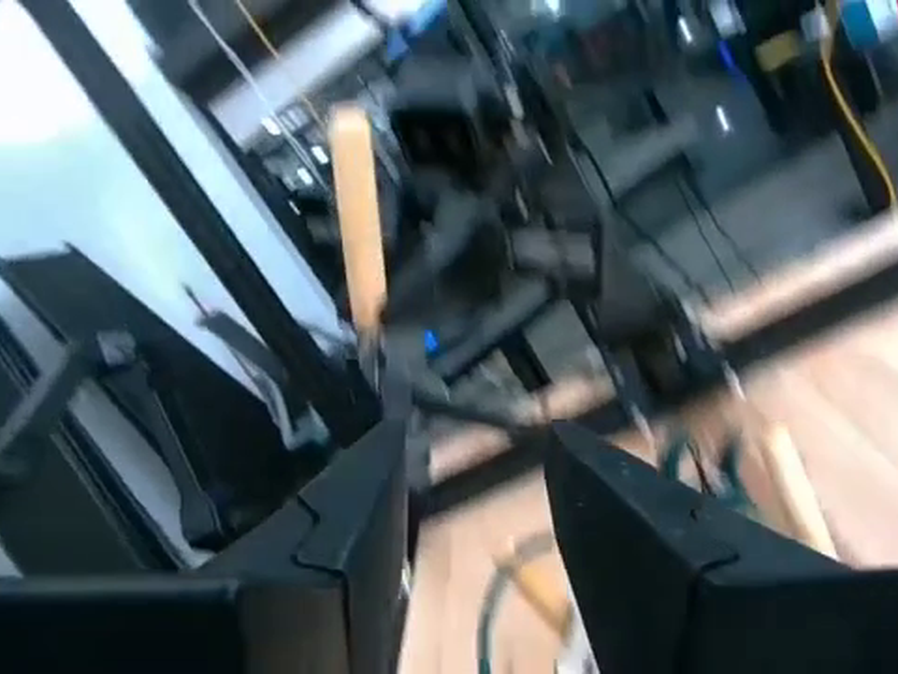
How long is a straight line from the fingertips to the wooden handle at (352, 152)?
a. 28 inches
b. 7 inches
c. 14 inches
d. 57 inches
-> b.
